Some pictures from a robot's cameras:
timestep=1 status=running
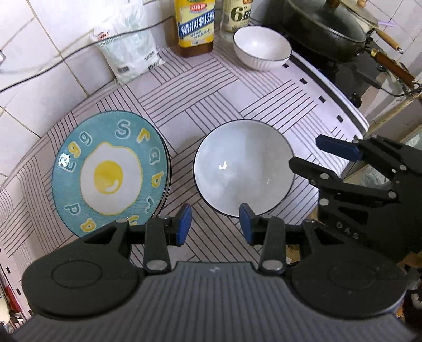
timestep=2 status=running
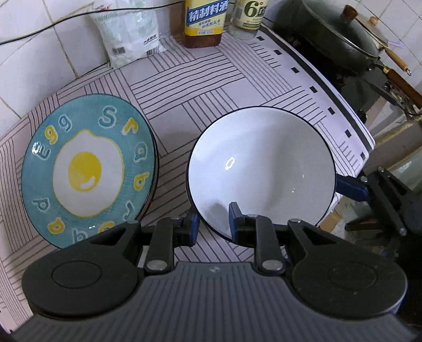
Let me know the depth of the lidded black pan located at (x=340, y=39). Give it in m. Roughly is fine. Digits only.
0.30
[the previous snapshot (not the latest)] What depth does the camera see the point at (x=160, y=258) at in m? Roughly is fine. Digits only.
0.06
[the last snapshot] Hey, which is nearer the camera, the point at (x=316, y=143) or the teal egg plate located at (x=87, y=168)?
point at (x=316, y=143)
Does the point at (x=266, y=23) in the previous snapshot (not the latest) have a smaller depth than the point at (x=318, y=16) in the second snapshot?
no
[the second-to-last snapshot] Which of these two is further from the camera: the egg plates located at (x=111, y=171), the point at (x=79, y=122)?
point at (x=79, y=122)
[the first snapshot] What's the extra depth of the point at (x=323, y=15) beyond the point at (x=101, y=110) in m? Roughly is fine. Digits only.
0.05
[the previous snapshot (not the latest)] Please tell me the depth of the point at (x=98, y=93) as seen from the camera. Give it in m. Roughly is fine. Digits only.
0.35
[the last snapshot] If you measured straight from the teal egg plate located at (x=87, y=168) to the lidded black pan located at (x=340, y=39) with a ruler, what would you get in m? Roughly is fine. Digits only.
0.53
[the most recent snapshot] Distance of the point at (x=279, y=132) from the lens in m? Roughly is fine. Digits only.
0.17
